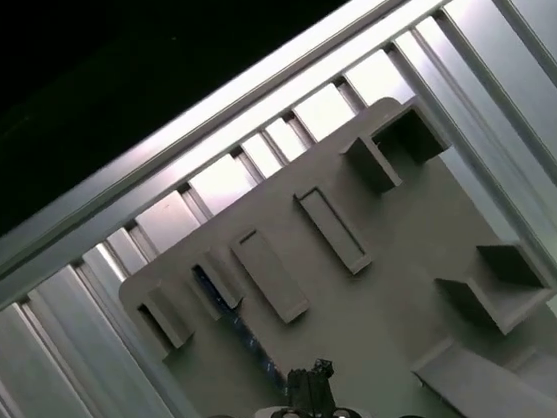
The camera sees the grey fixture plate seen at (392, 266) at a depth of 9 in.
The distance of the spot at (423, 357) from the spot at (449, 281) is about 2 in.
In the depth comparison of the spot at (126, 118) and the spot at (449, 281), the closer one is the spot at (449, 281).
The spot at (423, 357) appears at a camera distance of 9 in.
